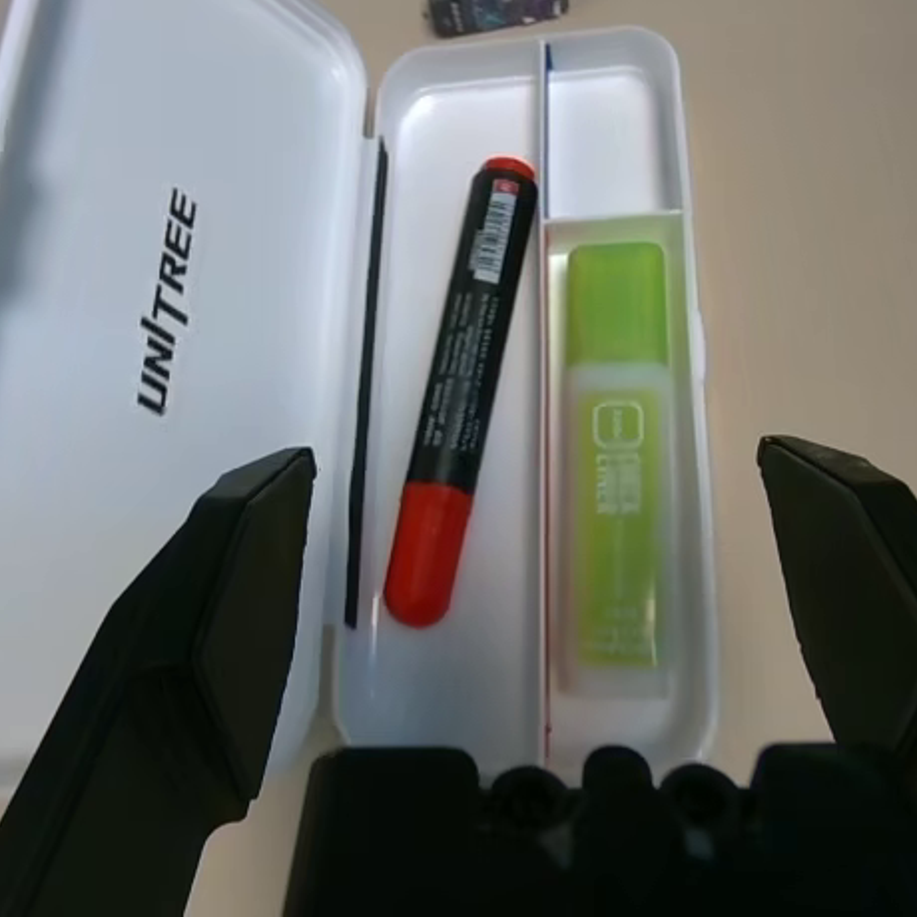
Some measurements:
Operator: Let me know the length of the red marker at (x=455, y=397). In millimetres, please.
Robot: 125 millimetres or so.
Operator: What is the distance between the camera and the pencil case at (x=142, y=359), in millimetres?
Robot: About 165 millimetres.
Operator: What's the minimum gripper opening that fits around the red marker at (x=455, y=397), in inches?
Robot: It measures about 0.7 inches.
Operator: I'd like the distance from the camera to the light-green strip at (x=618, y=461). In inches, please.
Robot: Depth: 7.3 inches.
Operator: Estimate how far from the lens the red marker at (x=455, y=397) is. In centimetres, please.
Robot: Depth: 19.2 centimetres.
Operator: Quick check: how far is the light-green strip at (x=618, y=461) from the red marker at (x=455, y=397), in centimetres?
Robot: It's about 4.2 centimetres.
